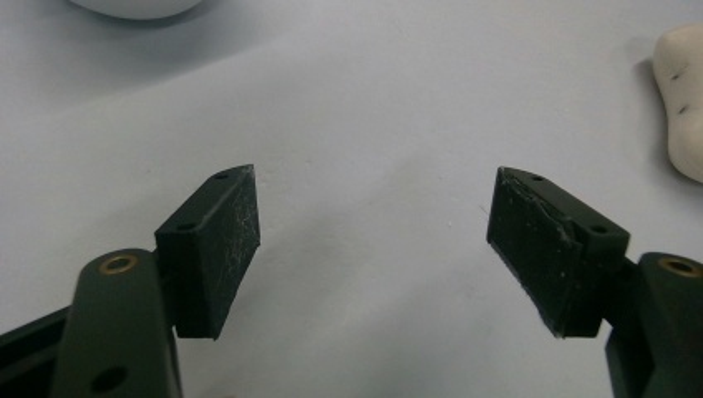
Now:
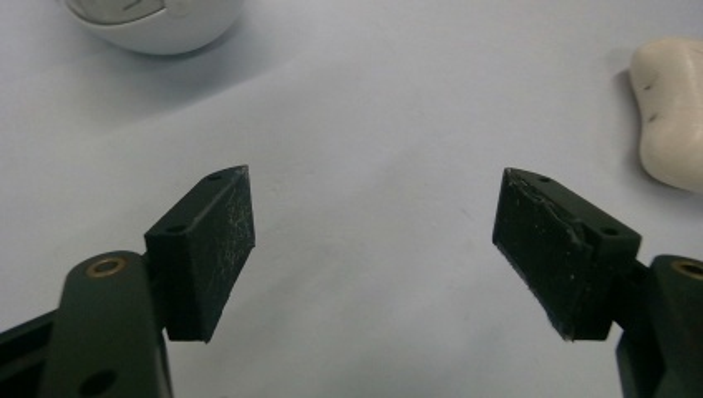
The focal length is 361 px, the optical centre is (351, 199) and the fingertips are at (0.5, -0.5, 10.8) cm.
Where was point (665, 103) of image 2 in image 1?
[697, 93]
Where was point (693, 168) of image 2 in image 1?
out of view
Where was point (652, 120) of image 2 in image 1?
[682, 112]
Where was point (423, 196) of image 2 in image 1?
[436, 191]
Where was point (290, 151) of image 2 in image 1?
[285, 137]
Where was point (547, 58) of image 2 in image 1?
[565, 44]
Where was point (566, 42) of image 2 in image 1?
[583, 28]
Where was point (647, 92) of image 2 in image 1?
[675, 81]
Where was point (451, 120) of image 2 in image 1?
[464, 107]
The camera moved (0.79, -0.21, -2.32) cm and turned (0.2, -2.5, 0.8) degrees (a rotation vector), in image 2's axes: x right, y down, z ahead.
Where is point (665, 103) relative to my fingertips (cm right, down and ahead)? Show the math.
Same point in image 1: (697, 93)
Lens distortion: small
Without the rotation = (697, 93) rotated by (-0.2, 2.5, -0.8) degrees = (727, 85)
Shift in x = 727 - 665 = 62 px
Pixels from centre = 727 - 351 = 376 px
Depth = (focal length * move right - pixels from centre * move ahead) / shift = (361 * 0.79 - 376 * (-2.32)) / 62 = (285.19 - (-872.32)) / 62 = 1157.51 / 62 = 18.7 cm
Right of the camera = (x - centre x) * depth / focal length = (665 - 351) * 18.7 / 361 = 16.3 cm
Down from the camera = (y - centre y) * depth / focal length = (103 - 199) * 18.7 / 361 = -5.0 cm
From the fingertips = (right, down, depth) - fingertips = (16.3, -5.0, 18.7) - (0.5, -0.5, 10.8) = (15.8, -4.5, 7.9) cm
Between the fingers? no
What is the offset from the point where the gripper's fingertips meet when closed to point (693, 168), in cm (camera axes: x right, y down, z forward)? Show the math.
Same point in image 1: out of view, so can't triangulate
Depth ~ 17.1 cm
Right of the camera ~ 16.4 cm
Down from the camera ~ -1.5 cm
From the fingertips = (right, down, depth) - fingertips = (16.4, -1.5, 17.1) - (0.5, -0.5, 10.8) = (15.9, -1.0, 6.3) cm
Between the fingers? no
